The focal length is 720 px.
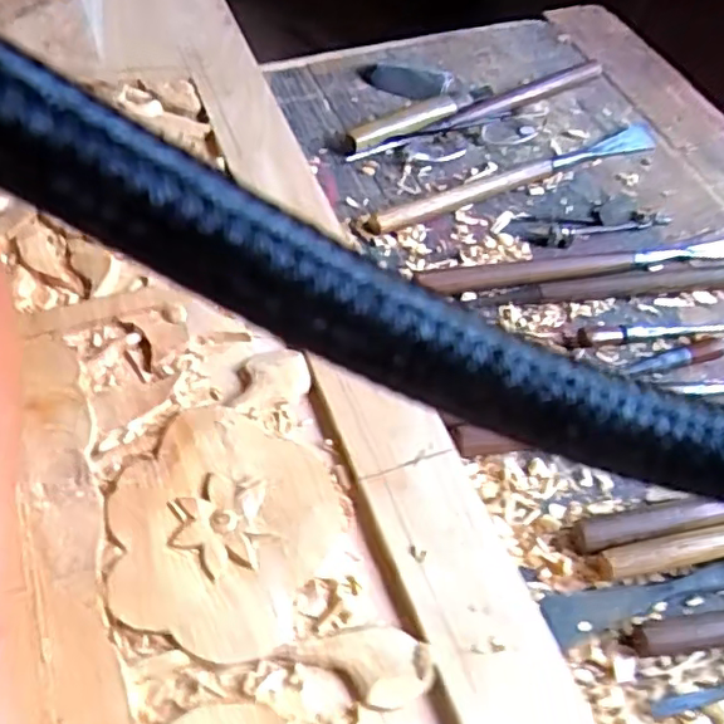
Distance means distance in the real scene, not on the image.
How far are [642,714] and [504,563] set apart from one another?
0.338 ft

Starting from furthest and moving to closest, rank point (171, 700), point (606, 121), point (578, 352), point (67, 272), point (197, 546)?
point (606, 121)
point (578, 352)
point (67, 272)
point (197, 546)
point (171, 700)

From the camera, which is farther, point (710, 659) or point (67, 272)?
point (67, 272)

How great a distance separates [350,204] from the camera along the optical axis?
54.2 centimetres

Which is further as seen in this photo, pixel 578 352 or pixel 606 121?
pixel 606 121

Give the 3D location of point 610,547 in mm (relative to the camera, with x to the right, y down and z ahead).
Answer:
(130, 97, 376)

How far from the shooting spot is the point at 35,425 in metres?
0.349

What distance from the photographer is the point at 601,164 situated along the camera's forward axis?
570 mm

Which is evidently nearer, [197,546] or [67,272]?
[197,546]

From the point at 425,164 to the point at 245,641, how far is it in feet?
1.288

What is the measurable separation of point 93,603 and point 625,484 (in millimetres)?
290

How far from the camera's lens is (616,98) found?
62.2 cm

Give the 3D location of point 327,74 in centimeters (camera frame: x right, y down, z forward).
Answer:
(-3.1, -25.9, 65.0)

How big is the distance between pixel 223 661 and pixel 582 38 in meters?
0.650

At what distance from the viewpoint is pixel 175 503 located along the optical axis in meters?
0.331

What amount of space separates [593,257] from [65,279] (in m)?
0.347

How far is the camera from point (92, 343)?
385 millimetres

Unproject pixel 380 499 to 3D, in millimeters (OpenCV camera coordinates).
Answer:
(9, 65, 339)

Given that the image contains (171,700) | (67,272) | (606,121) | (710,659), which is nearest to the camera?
(171,700)

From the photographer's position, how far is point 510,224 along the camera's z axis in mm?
534

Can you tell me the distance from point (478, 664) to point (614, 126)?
18.75 inches

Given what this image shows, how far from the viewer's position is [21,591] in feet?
0.991

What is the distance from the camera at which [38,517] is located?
0.323 metres
